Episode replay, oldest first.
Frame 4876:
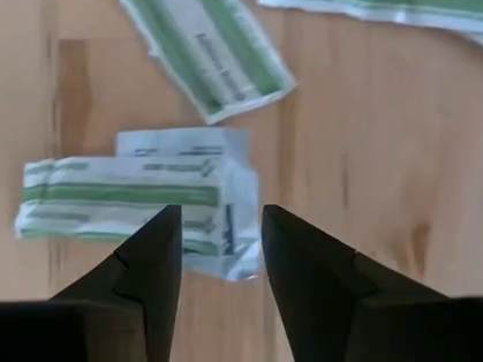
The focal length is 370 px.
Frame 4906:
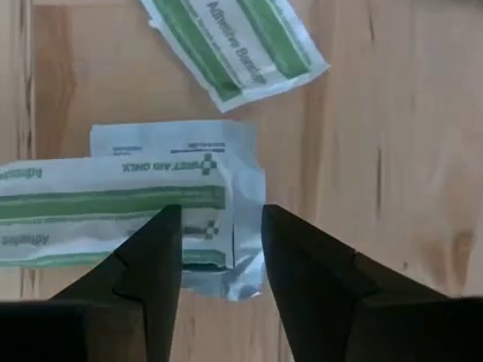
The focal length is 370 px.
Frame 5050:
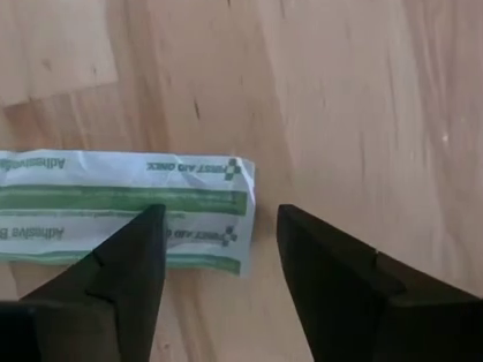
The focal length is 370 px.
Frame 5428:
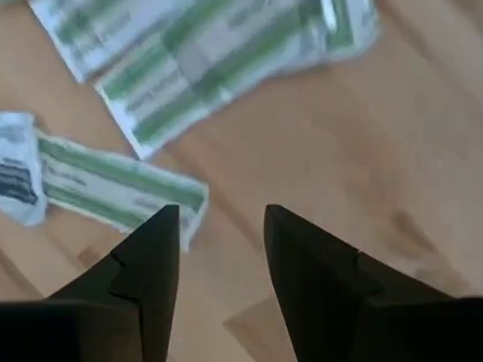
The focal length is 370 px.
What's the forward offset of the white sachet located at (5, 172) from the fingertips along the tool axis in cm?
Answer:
6.8
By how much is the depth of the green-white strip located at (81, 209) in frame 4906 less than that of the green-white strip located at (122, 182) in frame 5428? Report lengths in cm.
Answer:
4.0
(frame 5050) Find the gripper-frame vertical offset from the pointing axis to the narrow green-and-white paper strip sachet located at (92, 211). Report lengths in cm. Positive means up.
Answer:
0.3
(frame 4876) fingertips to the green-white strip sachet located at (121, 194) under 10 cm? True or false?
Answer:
True.
